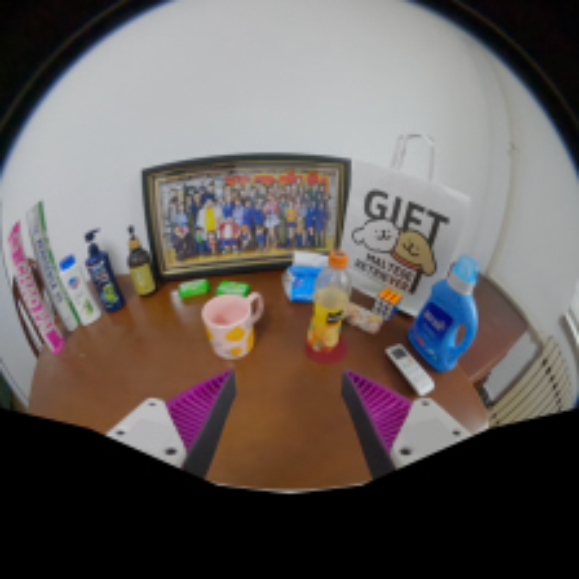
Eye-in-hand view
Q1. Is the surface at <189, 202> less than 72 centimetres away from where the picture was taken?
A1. yes

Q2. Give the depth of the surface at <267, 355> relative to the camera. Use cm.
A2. 44.5 centimetres

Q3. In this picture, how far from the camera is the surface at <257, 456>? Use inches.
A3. 10.8 inches

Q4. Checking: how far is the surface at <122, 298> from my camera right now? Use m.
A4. 0.521 metres

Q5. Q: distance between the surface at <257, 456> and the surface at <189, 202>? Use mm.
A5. 621 millimetres

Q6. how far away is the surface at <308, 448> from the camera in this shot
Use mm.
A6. 290 millimetres

